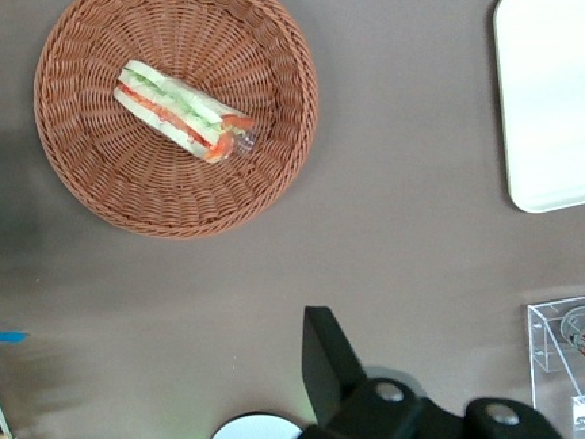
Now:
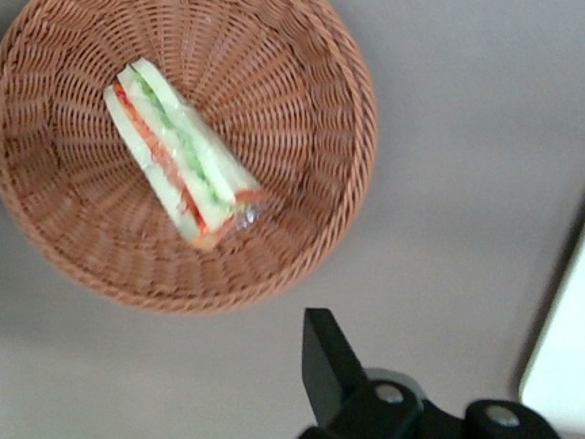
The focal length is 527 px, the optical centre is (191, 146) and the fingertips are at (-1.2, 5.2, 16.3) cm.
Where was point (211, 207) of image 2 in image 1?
[208, 130]
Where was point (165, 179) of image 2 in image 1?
[173, 127]
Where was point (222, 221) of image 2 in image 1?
[219, 136]
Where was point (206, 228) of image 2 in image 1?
[211, 146]
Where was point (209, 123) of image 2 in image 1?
[193, 86]
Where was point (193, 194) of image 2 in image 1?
[194, 128]
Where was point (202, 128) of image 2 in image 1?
[187, 87]
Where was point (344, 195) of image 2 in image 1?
[303, 96]
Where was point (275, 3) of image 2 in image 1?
out of view
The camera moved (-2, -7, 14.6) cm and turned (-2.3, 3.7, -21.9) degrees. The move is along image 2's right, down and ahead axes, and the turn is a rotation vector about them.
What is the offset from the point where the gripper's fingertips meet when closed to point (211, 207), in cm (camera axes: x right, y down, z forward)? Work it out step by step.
In image 1: (208, 130)
Lens distortion: small
Without the rotation = (208, 130) rotated by (2.3, -3.7, 21.9) degrees = (184, 110)
Disparity in y = 110 − 207 = -97 px
Pixels from centre = 110 − 146 = -36 px
Depth = (focal length × move down − pixels from centre × move ahead) / disparity = (527 × (-7) − (-36) × 14.6) / (-97) = (-3689 − (-525.6)) / (-97) = -3163.4 / (-97) = 32.6 cm
Right of the camera = (x − centre x) × depth / focal length = (211 − 191) × 32.6 / 527 = 1.2 cm
Down from the camera = (y − centre y) × depth / focal length = (207 − 146) × 32.6 / 527 = 3.8 cm
From the fingertips = (right, down, depth) − fingertips = (1.2, 3.8, 32.6) − (-1.2, 5.2, 16.3) = (2.4, -1.4, 16.3) cm
Between the fingers? no
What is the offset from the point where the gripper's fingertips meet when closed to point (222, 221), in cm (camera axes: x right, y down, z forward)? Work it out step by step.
In image 1: (219, 136)
Lens distortion: small
Without the rotation = (219, 136) rotated by (2.3, -3.7, 21.9) degrees = (191, 120)
Disparity in y = 120 − 221 = -101 px
Pixels from centre = 120 − 146 = -26 px
Depth = (focal length × move down − pixels from centre × move ahead) / disparity = (527 × (-7) − (-26) × 14.6) / (-101) = (-3689 − (-379.6)) / (-101) = -3309.4 / (-101) = 32.8 cm
Right of the camera = (x − centre x) × depth / focal length = (222 − 191) × 32.8 / 527 = 1.9 cm
Down from the camera = (y − centre y) × depth / focal length = (221 − 146) × 32.8 / 527 = 4.7 cm
From the fingertips = (right, down, depth) − fingertips = (1.9, 4.7, 32.8) − (-1.2, 5.2, 16.3) = (3.1, -0.5, 16.5) cm
Between the fingers? no
